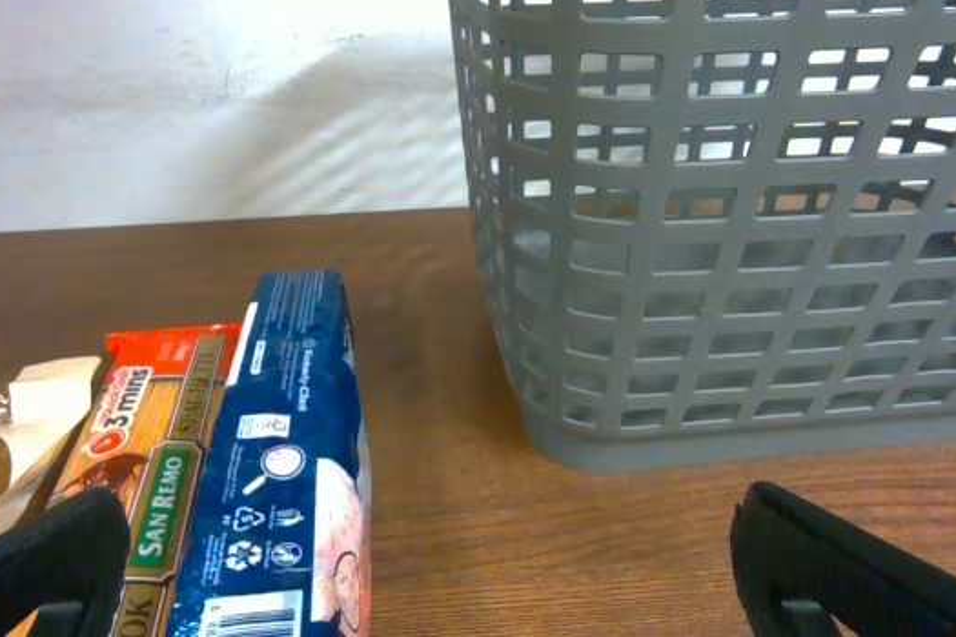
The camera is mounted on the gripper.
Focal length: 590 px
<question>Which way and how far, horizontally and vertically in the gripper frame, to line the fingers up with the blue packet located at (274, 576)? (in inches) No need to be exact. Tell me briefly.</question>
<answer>You'd move 2 in to the left and 4 in down.</answer>
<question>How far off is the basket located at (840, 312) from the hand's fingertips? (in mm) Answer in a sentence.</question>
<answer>From the end effector fingertips to the basket located at (840, 312) it is 253 mm.</answer>
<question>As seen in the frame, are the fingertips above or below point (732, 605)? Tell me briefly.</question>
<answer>The fingertips appear above point (732, 605) in the frame.</answer>
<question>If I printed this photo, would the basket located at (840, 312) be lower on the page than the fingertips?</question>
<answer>No.</answer>
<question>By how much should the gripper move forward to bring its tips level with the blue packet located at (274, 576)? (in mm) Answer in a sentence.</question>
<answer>The forward distance from the fingertips along the gripper's axis to the blue packet located at (274, 576) is 67 mm.</answer>
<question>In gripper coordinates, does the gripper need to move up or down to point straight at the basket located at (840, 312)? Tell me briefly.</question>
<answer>It's down.</answer>
